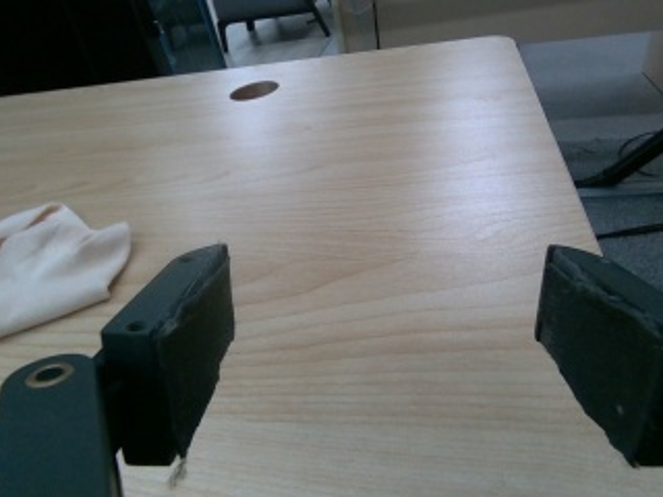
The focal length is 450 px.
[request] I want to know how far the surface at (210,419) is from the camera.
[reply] 16.6 cm
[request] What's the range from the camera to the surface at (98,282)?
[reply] 23.9 cm
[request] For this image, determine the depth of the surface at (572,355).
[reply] 8.3 cm
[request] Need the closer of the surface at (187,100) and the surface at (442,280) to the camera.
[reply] The surface at (442,280)
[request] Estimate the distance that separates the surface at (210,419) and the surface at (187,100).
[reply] 37.6 cm
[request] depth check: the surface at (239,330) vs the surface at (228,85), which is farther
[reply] The surface at (228,85)
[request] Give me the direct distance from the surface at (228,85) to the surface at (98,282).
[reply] 30.4 cm
